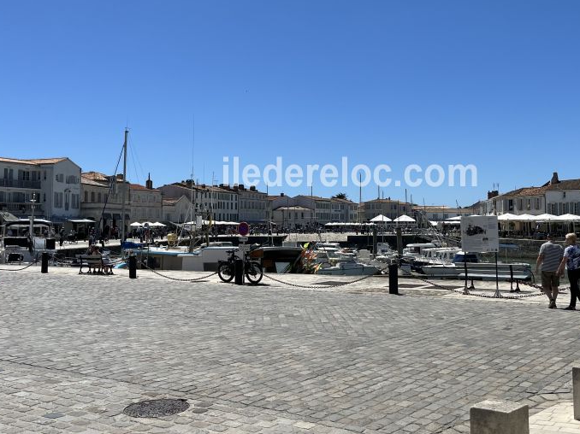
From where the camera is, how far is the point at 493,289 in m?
21.2

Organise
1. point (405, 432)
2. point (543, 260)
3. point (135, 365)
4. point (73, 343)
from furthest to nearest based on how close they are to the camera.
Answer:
point (543, 260) > point (73, 343) > point (135, 365) > point (405, 432)

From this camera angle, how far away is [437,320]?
13.5 metres

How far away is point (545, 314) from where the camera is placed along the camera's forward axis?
14262 mm

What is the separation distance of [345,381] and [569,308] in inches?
351

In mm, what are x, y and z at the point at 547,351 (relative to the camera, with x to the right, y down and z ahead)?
(3889, 2032, 9843)

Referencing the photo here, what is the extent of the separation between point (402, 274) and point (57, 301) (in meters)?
13.4

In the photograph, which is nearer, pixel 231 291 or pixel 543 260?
pixel 543 260

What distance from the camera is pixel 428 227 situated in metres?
61.7

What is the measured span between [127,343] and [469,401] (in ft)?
20.4

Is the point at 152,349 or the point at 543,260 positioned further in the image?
the point at 543,260

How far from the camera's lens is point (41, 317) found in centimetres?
1482

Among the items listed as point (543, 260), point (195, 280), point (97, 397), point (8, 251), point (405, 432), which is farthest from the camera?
point (8, 251)

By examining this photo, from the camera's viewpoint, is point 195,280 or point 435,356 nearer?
point 435,356

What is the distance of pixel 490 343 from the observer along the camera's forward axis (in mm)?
10612

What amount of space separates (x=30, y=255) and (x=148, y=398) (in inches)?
1229

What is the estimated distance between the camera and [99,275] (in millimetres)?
28293

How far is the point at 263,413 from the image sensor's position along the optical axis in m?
6.85

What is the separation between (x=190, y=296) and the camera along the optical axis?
64.0ft

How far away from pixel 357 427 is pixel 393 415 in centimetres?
55

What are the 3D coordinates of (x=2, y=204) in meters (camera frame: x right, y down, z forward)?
(-31.01, -1.48, 75.51)

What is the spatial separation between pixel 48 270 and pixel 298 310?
719 inches

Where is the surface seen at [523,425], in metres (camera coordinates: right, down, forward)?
(1.76, 1.57, 4.95)
